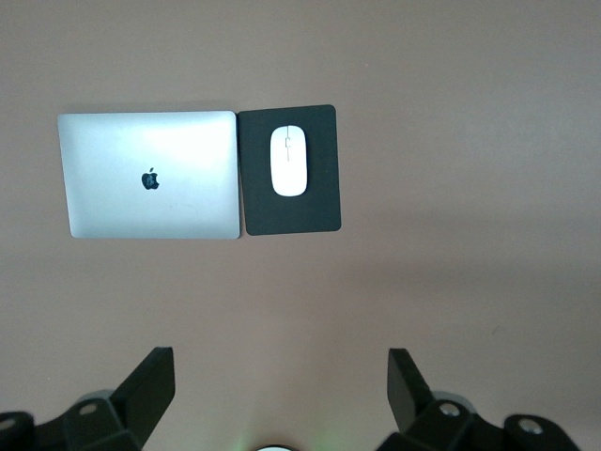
If the silver laptop slid sideways at a constant speed, which way, right or left, would get it out of the photo later?
a: left
b: right
-> b
From the camera's view, which side of the silver laptop should I push, left or right, to slide it toward the mouse?
a: left
b: right
-> a
True or false: the silver laptop is not smaller than the mouse in real life?
a: false
b: true
-> b
